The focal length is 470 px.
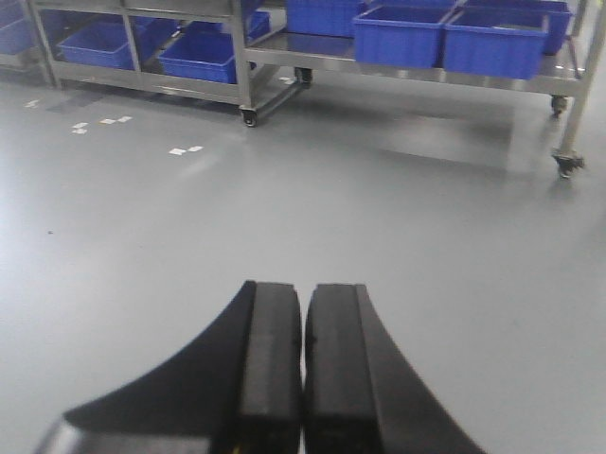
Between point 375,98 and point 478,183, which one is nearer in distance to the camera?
point 478,183

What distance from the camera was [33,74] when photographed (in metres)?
3.284

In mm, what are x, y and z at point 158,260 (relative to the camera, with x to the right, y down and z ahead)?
(-439, 180, 1525)

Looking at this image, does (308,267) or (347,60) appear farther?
(347,60)

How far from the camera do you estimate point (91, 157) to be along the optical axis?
2.193 meters

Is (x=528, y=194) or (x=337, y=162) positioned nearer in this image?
(x=528, y=194)

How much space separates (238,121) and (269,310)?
2.458 m

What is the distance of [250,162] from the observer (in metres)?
2.113

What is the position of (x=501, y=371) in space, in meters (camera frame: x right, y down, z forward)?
(0.497, 0.398, 1.128)

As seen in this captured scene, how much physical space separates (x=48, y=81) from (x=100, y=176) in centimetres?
126.3

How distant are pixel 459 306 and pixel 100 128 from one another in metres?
2.012

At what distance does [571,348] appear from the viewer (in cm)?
117.9

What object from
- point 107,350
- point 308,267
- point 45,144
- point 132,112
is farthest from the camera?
point 132,112

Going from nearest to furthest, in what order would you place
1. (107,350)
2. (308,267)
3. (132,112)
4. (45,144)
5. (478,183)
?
(107,350), (308,267), (478,183), (45,144), (132,112)

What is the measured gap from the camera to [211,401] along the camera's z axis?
7.8cm

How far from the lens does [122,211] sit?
1.787 m

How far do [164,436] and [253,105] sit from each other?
7.871 feet

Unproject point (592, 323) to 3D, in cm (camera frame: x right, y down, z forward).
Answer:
(79.1, 31.3, 124.8)

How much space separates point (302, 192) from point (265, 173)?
0.230m

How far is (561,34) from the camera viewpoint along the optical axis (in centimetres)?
202.0

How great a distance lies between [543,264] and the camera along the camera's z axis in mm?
1456

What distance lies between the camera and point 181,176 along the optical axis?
2.015 metres

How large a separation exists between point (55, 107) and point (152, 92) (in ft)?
1.827
